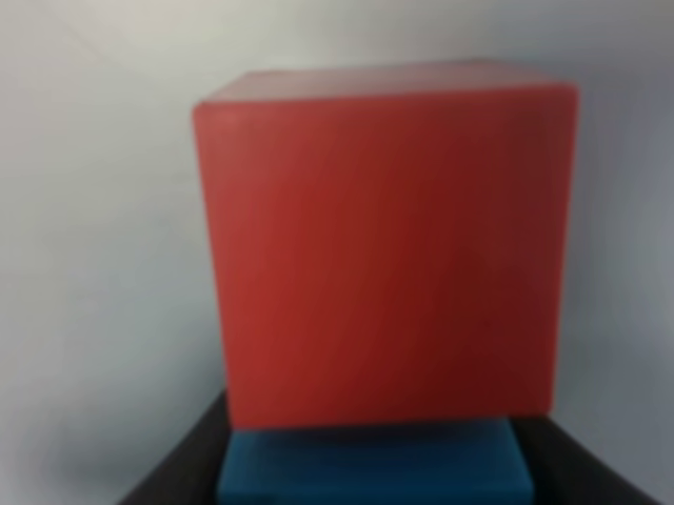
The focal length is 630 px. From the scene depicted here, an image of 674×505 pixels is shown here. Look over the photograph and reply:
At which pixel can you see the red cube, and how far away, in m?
(384, 254), 0.074 m

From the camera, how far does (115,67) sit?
0.347ft

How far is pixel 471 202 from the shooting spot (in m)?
0.07

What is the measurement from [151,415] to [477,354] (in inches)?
2.96

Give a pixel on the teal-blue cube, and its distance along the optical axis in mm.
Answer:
(374,463), 88 mm

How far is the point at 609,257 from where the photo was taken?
0.12 meters

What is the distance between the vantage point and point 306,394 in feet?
0.26

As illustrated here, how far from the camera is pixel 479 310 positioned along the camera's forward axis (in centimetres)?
7.7

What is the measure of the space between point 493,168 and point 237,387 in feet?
0.13

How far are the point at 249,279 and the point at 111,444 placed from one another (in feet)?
0.16

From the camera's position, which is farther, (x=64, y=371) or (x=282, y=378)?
(x=64, y=371)

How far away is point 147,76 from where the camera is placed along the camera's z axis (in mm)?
106

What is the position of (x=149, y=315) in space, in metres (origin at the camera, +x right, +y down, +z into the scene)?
(-0.035, 0.011, 0.120)

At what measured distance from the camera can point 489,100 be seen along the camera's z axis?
0.07m

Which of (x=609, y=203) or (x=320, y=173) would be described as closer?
(x=320, y=173)

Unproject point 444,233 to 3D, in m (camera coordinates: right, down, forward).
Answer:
(0.013, -0.003, 0.073)

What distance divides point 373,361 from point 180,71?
60 millimetres

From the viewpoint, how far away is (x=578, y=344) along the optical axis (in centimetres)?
12.7

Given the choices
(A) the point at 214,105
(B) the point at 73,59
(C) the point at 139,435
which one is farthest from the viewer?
(C) the point at 139,435
